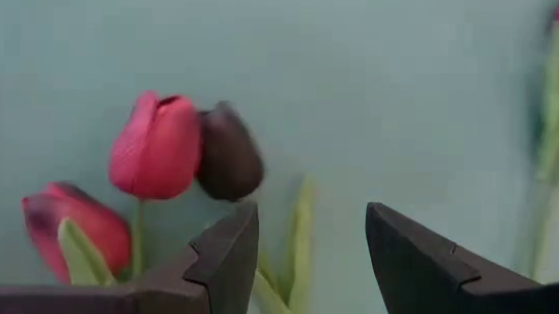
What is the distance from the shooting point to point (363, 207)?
0.682 feet

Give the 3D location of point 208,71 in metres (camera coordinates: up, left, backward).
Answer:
(0.045, 0.037, -0.175)

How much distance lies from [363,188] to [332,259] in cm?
4.8

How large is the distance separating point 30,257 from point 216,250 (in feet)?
0.428

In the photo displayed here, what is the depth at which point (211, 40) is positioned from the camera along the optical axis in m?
0.175

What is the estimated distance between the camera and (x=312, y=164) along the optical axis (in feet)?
0.644

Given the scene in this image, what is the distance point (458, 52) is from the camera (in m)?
0.229

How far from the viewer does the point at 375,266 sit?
9.7 centimetres

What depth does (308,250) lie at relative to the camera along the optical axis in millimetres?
197

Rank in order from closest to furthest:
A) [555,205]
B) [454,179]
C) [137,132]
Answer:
[137,132] → [454,179] → [555,205]

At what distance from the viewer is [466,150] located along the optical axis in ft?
0.768

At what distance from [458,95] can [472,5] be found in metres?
0.065

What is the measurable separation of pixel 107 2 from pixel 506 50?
10.39 inches

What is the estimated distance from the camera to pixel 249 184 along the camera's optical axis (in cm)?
15.9

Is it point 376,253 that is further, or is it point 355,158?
point 355,158

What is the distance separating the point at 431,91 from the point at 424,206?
0.256 feet

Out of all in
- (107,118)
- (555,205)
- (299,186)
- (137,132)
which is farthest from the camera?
(555,205)

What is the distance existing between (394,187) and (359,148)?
3.7 cm

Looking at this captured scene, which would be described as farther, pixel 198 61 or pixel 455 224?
pixel 455 224

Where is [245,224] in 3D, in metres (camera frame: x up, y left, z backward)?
(-0.017, 0.009, -0.085)

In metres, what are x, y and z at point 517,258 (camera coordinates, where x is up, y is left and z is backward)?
(-0.080, -0.188, -0.256)

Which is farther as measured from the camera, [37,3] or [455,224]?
[455,224]

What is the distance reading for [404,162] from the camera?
8.55 inches
